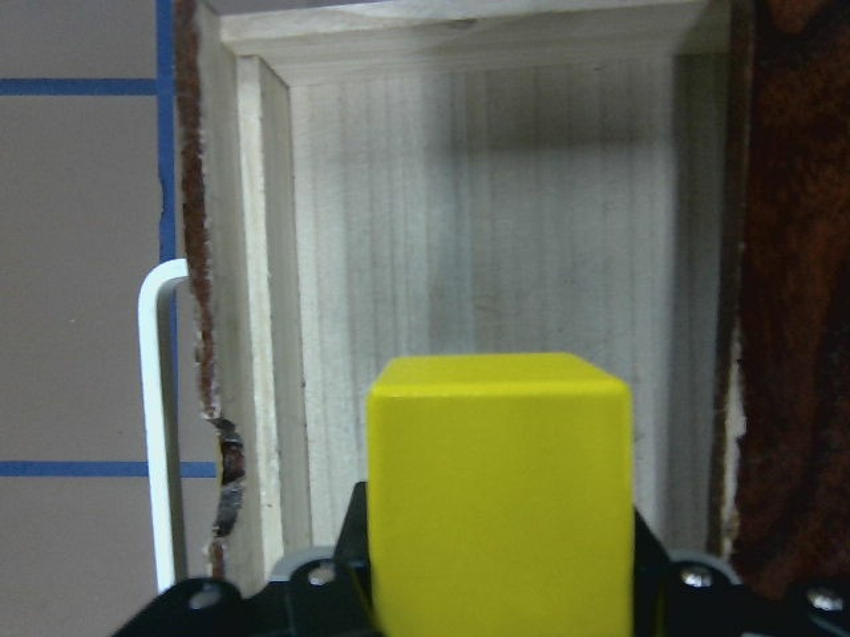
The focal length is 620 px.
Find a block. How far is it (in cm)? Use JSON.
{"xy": [502, 523], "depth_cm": 12.1}
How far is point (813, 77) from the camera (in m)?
0.177
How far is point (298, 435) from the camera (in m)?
0.265
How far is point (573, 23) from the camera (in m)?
0.229
